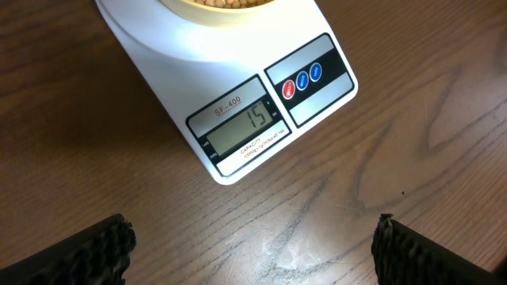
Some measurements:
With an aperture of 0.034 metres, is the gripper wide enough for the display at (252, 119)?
Yes.
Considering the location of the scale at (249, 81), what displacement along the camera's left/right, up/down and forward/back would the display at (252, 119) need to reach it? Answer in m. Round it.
left by 0.00, up by 0.03, back by 0.00
